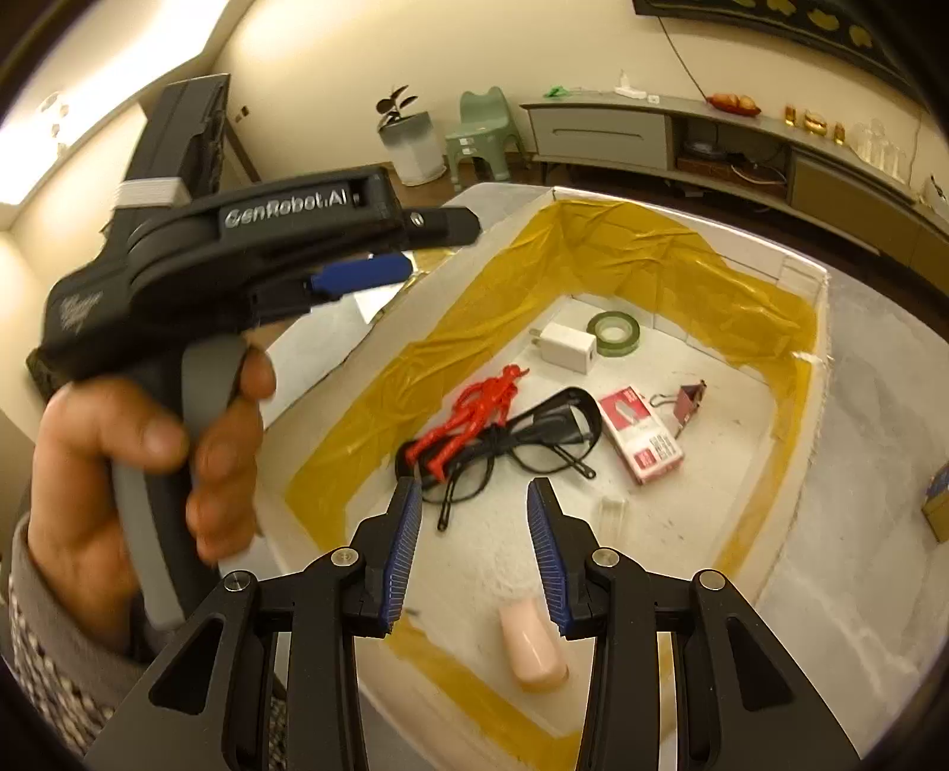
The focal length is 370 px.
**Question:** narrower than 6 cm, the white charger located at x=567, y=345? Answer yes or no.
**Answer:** yes

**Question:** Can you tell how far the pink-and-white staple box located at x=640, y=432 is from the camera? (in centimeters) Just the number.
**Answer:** 22.1

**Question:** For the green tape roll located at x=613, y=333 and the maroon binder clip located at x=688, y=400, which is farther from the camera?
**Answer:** green tape roll

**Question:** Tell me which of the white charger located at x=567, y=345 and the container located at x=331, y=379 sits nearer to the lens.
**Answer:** container

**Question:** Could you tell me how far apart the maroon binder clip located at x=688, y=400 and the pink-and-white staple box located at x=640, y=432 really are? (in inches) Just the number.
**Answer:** 1.7

